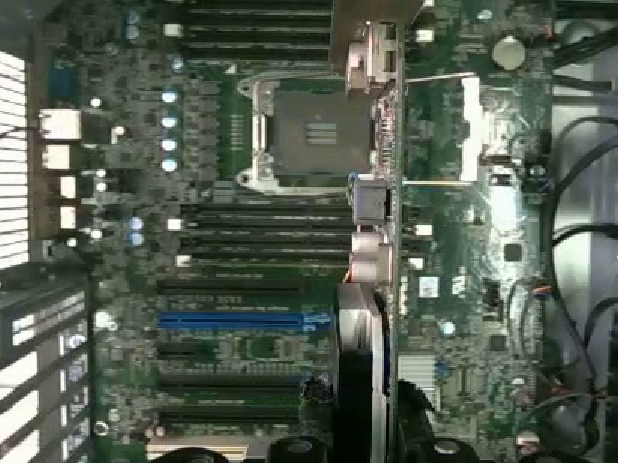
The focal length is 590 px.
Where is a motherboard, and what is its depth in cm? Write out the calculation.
Pixel: (207, 212)
Edges: (55, 234), (537, 211)
Size in the image = sqrt((537 - 55)^2 + (234 - 211)^2) = 483 px
Real size: about 29.7 cm
Distance from the camera = focal length * real size / size in the image = 590 * 29.7 / 483 = 36.3 cm
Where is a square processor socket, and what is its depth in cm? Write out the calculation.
Pixel: (321, 129)
Edges: (321, 95), (321, 173)
Size in the image = 173 - 95 = 78 px
Real size: about 4.8 cm
Distance from the camera = focal length * real size / size in the image = 590 * 4.8 / 78 = 36.3 cm
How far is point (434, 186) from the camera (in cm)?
36.8
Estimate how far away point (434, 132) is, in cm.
36.6
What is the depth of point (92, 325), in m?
0.369
